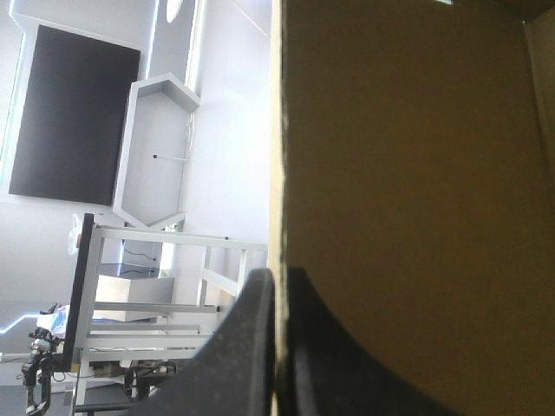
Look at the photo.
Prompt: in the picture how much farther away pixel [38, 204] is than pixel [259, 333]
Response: 3.58 metres

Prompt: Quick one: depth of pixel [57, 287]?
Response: 3.58 metres

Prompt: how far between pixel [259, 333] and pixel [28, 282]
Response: 4.03 metres

